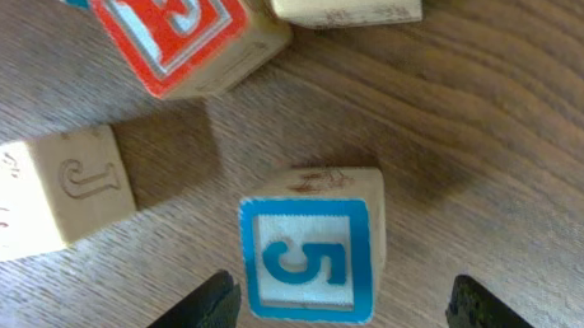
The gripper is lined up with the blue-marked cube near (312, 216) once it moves 0.2 inches to the left and 0.7 inches up.
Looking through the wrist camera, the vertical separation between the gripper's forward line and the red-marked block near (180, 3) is 2.4 inches up.
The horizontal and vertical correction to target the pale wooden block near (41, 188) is 3.0 inches to the left and 0.7 inches up.
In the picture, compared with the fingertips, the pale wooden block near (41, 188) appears higher.
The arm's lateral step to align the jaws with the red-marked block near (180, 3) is 1.4 inches to the left.
